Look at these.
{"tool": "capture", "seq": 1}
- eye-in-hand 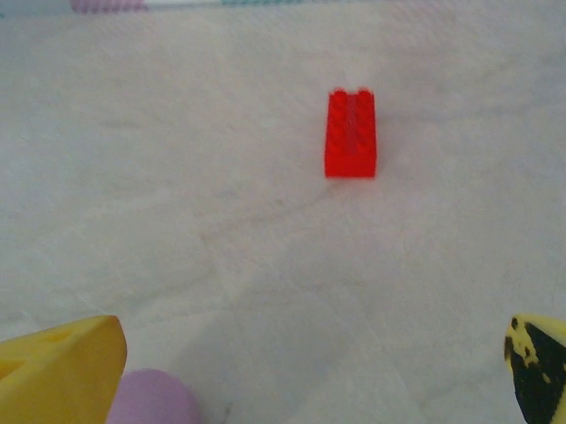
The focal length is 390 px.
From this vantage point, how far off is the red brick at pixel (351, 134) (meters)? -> It's roughly 0.239 meters from the lens.
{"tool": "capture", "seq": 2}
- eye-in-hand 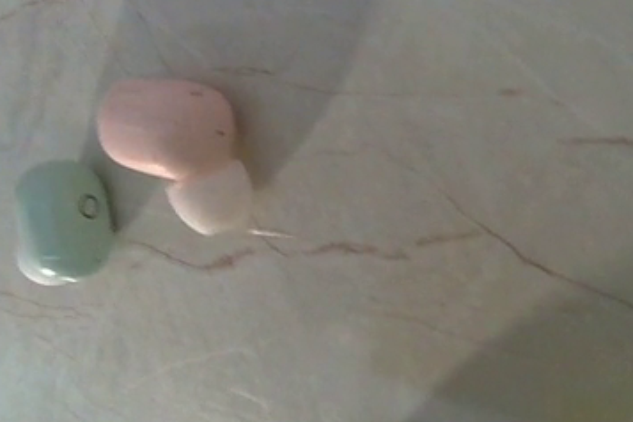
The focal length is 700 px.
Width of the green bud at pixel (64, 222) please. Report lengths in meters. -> About 0.016 meters, judging by the image.
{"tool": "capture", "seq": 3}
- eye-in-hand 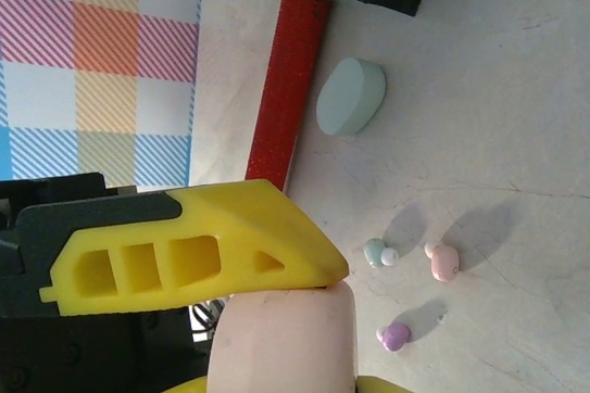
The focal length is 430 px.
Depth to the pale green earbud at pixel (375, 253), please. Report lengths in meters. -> Estimated at 0.301 meters.
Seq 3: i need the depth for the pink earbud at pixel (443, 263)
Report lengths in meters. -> Depth: 0.251 meters.
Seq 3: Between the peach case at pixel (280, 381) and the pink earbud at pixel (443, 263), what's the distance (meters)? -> Approximately 0.202 meters.
